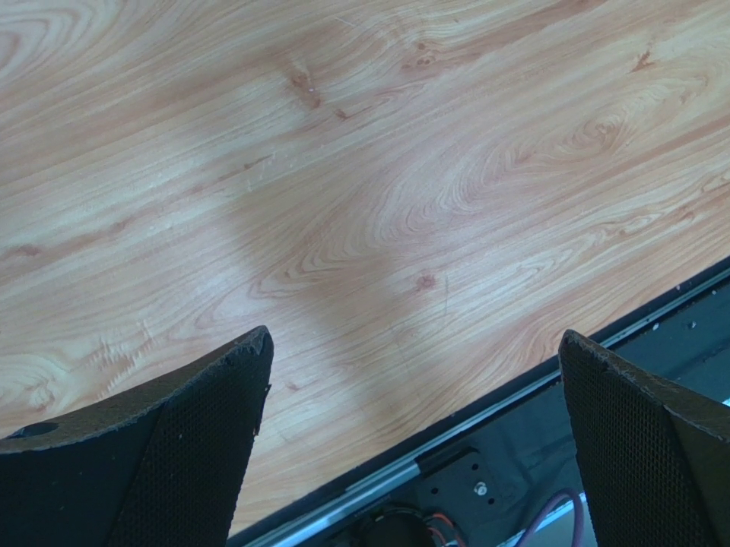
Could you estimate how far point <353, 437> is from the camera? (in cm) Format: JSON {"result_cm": 40.6}
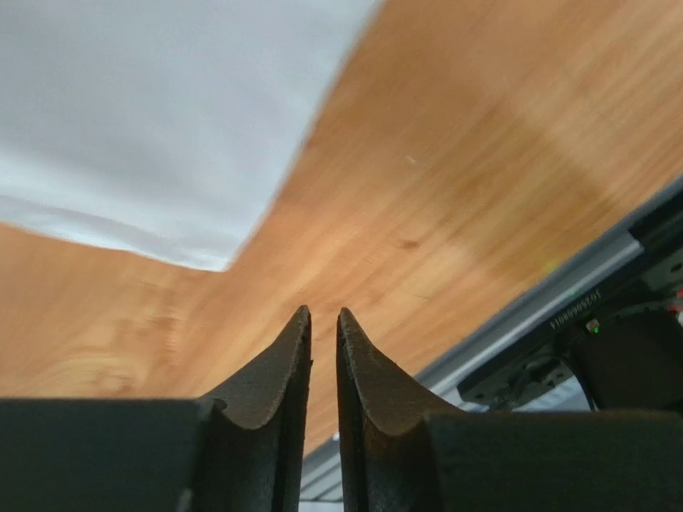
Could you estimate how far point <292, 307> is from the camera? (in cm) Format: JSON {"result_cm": 22.6}
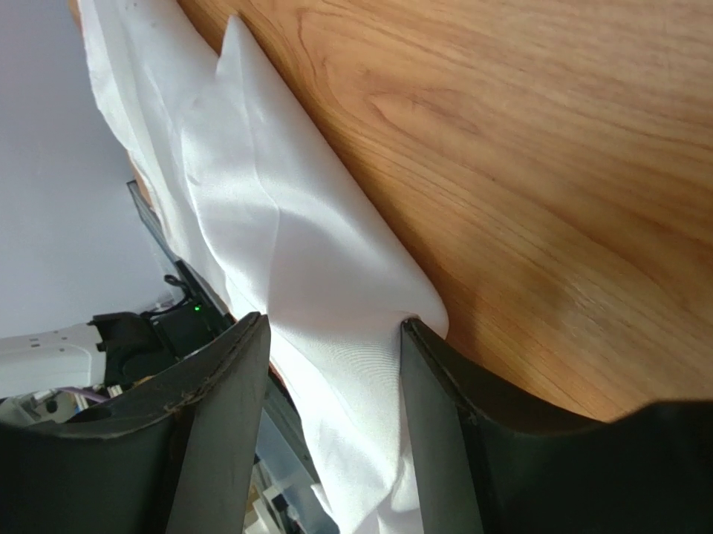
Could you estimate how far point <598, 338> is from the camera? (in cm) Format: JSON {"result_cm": 13.0}
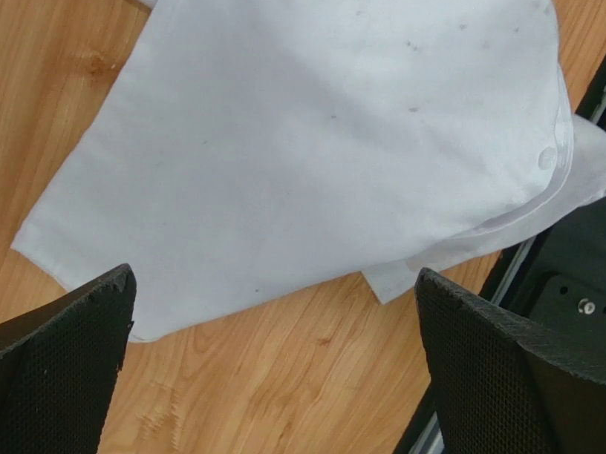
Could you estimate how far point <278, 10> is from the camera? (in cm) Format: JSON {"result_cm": 26.4}
